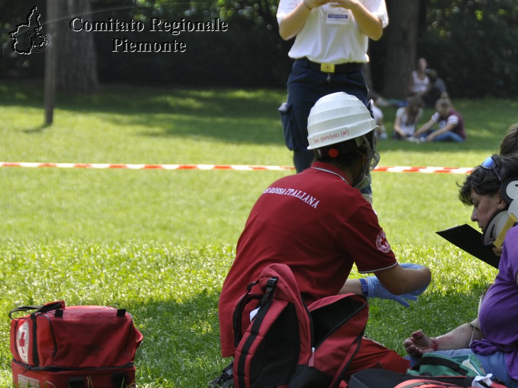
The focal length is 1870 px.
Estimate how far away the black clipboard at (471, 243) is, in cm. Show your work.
Opposite edges: (438, 231), (498, 267)
True size ≈ 38.1 cm
Apparent size = √((498 - 438)² + (267 - 231)²) = 70 px
Distance from the camera = focal length × true size / apparent size = 1870 × 38.1 / 70 = 1017.8 cm
